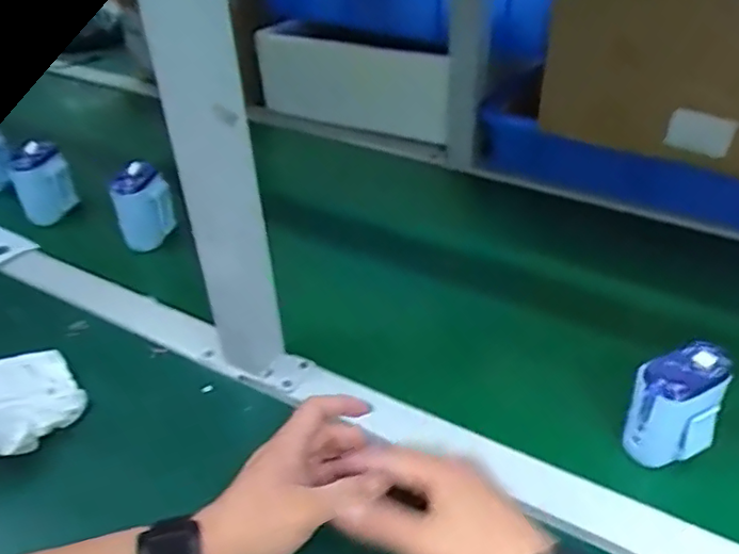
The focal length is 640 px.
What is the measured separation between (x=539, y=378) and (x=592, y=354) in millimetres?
52

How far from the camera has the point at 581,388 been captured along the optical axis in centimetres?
54.5

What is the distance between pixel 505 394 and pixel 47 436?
0.385 m

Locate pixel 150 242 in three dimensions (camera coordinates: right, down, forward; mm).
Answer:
(-261, -41, 774)

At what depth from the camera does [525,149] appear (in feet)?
2.486

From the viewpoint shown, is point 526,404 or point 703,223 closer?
point 526,404

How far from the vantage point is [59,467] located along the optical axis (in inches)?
24.81

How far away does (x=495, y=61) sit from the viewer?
0.780 meters

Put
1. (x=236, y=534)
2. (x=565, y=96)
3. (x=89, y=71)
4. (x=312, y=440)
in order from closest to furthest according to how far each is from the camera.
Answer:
(x=236, y=534), (x=312, y=440), (x=565, y=96), (x=89, y=71)

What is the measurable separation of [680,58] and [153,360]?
0.629 meters

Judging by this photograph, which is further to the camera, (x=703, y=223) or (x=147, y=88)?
(x=147, y=88)

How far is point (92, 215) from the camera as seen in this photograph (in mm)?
803

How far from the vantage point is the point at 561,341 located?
0.563 meters

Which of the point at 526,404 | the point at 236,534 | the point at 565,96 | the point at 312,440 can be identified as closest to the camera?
the point at 236,534

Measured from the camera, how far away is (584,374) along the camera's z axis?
21.48 inches

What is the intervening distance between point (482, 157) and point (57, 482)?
617mm

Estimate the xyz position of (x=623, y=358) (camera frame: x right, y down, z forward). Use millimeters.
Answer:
(218, 70, 540)

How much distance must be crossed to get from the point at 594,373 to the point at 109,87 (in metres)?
1.133

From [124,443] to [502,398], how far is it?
365 mm

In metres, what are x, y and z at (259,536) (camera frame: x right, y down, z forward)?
(-0.065, 0.154, 0.382)

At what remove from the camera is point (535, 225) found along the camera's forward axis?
782mm

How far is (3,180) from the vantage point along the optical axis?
82.1 centimetres

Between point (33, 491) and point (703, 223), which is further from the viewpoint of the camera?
point (703, 223)
